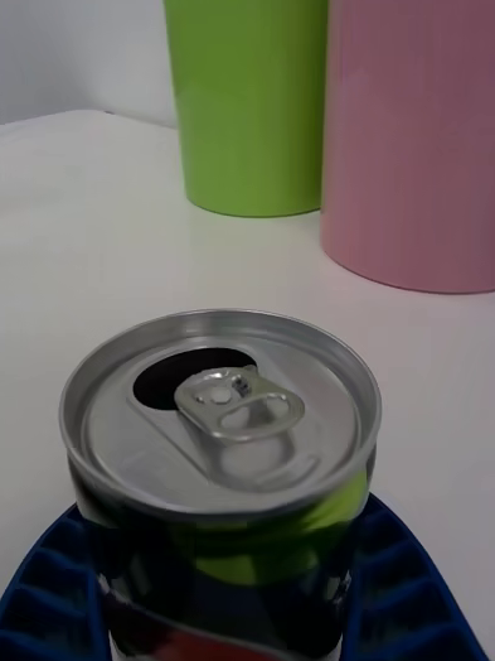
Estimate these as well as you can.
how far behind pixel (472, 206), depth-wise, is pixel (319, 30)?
5.6 cm
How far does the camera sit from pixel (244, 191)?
39.4 cm
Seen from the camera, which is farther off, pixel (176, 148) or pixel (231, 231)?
pixel (176, 148)
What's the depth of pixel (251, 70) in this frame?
33.9 cm
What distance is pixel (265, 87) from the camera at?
34.5 cm
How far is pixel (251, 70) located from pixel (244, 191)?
8.8 cm
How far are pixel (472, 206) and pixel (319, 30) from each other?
16.0 cm
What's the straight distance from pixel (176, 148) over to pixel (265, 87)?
26.9 cm
